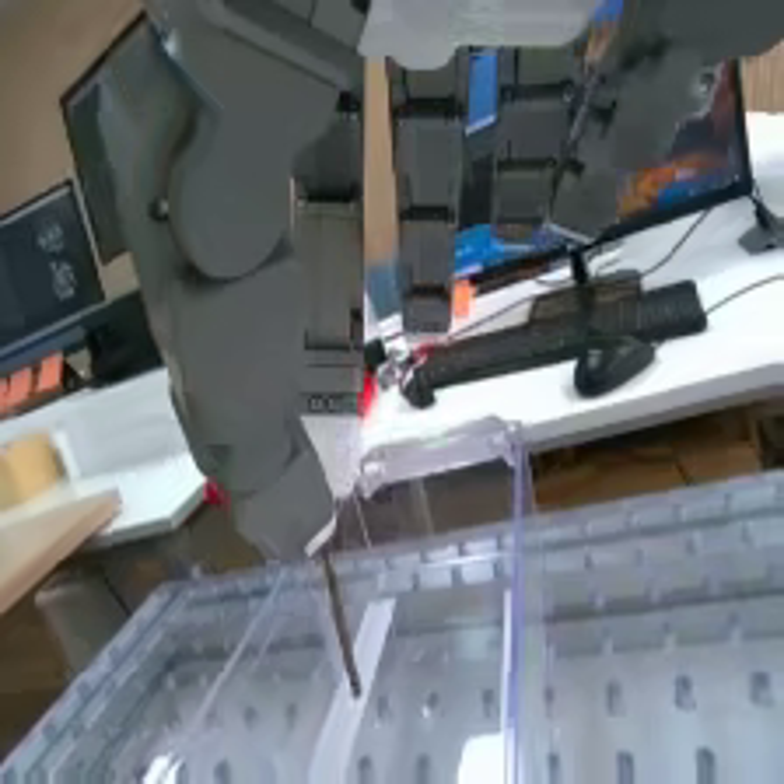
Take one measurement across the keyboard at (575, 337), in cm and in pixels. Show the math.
Actual size ≈ 42.4 cm
Endpoints: (405, 384), (699, 304)
Apparent size = √((699 - 405)² + (384 - 304)²) = 305 px
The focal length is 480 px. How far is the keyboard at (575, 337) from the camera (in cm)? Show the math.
Depth = focal length × actual size / apparent size = 480 × 42.4 / 305 = 66.7 cm
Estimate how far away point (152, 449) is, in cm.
105.9
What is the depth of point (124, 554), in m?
0.819
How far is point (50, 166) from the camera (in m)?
2.837
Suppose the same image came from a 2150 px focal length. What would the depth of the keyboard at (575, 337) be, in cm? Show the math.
Depth = focal length × actual size / apparent size = 2150 × 42.4 / 305 = 298.9 cm
